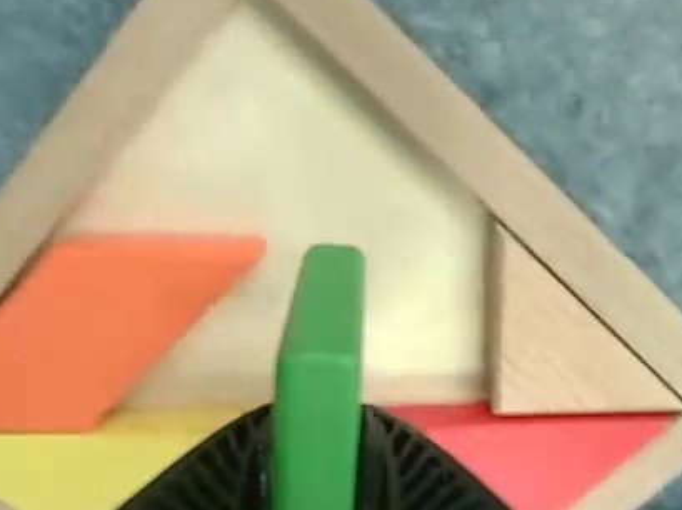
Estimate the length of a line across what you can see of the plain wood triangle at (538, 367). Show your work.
True span ≈ 2.5 cm
Opposite edges: (495, 413), (592, 312)
Apparent span = √((592 - 495)² + (413 - 312)²) = 140 px
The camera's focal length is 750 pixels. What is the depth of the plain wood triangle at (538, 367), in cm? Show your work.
Depth = focal length × true span / apparent span = 750 × 2.5 / 140 = 13.4 cm
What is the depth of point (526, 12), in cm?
11.9
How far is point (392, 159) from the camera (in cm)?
12.5
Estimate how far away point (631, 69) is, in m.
0.122
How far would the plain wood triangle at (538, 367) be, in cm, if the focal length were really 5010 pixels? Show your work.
Depth = focal length × true span / apparent span = 5010 × 2.5 / 140 = 89.5 cm
